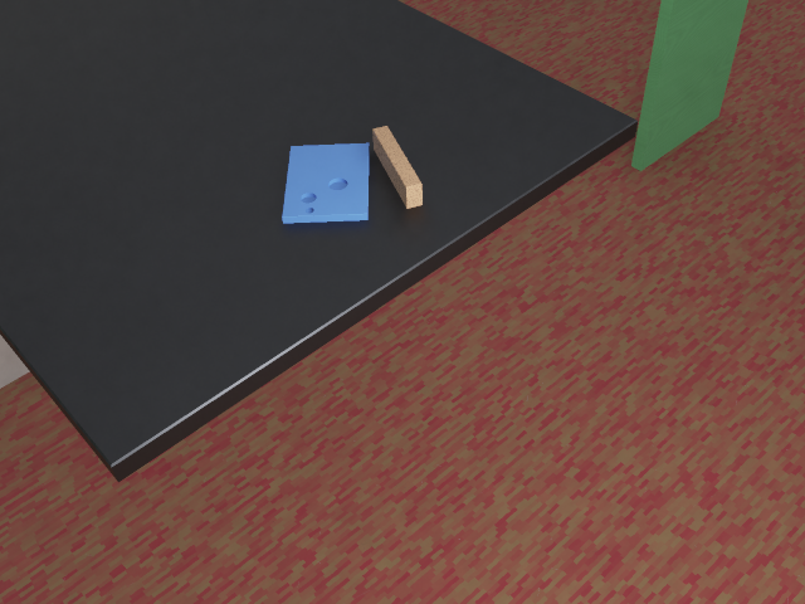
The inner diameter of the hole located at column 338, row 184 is 2.4 cm.
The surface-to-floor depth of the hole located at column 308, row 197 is 0.6 cm.
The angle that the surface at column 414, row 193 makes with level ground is 89 degrees.
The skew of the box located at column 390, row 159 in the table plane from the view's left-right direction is 71 degrees.
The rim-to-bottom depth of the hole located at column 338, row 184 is 0.6 cm.
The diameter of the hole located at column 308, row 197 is 2.0 cm.
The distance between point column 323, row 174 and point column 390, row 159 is 9.0 cm.
